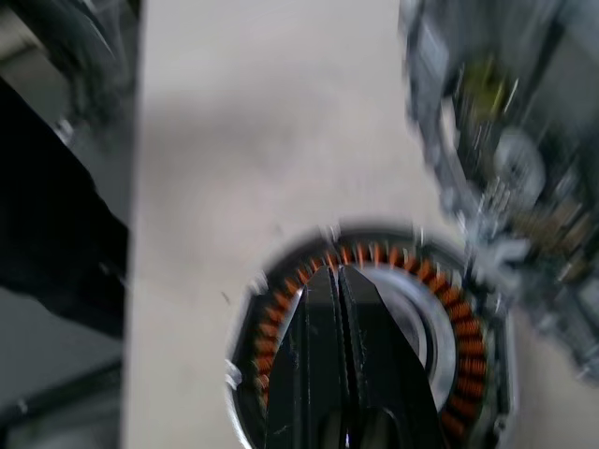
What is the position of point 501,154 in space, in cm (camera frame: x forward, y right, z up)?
(8.0, 4.4, 1.5)

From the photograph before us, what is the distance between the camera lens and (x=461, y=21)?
0.072 metres

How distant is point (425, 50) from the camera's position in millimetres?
85

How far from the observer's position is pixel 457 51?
77mm

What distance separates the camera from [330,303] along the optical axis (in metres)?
0.078

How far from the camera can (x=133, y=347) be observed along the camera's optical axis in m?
0.169

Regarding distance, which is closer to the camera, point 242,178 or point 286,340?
point 286,340

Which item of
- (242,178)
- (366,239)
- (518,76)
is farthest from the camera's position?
(242,178)

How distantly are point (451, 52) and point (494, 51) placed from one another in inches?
0.44

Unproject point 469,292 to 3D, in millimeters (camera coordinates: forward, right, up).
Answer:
(101, 47, -19)

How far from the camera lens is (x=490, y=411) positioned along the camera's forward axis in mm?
91

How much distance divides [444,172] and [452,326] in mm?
43

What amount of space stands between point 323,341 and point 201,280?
0.123 m

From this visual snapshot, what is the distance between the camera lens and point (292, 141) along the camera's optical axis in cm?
22.1

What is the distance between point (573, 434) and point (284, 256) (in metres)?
0.098

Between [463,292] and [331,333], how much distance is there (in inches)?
1.99

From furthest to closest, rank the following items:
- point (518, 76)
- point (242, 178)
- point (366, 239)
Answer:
point (242, 178), point (366, 239), point (518, 76)

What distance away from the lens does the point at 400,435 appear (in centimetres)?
5.6

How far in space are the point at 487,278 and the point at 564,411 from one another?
0.159ft

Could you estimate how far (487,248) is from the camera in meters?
0.098

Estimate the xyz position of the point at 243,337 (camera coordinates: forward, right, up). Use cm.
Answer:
(11.8, -1.7, -3.7)

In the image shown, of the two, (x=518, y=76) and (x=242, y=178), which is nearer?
(x=518, y=76)

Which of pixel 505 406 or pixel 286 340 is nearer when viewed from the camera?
pixel 286 340
